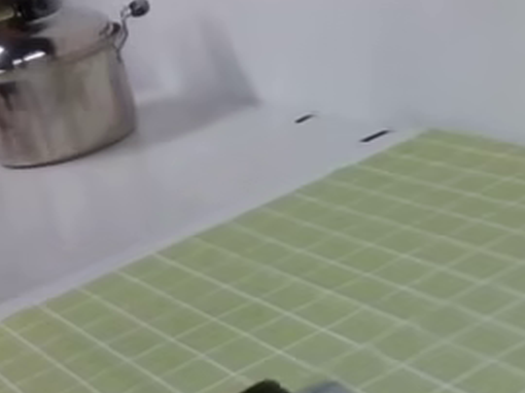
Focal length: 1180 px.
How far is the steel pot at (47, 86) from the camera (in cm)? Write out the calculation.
True size: about 16.7 cm
Opposite edges: (39, 21), (78, 155)
Size in the image = sqrt((78 - 39)^2 + (155 - 21)^2) = 140 px
Distance from the camera = focal length * true size / size in the image = 1180 * 16.7 / 140 = 140.8 cm
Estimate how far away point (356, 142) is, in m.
1.247
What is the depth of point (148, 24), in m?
1.654
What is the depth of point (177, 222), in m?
1.132
